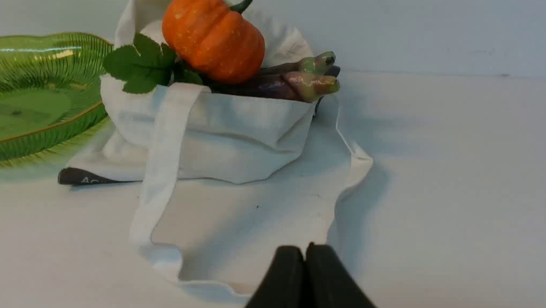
closer: the surface at (x=414, y=14) or the surface at (x=470, y=306): The surface at (x=470, y=306)
closer: the surface at (x=18, y=269) or the surface at (x=421, y=160): The surface at (x=18, y=269)
closer: the surface at (x=437, y=188) or the surface at (x=373, y=95): The surface at (x=437, y=188)
estimated depth of the surface at (x=462, y=151): 43.8 cm
d(the surface at (x=18, y=269), the surface at (x=373, y=95)): 36.8 cm
point-to-point distance the surface at (x=421, y=160)–the surface at (x=437, y=188): 3.9 cm
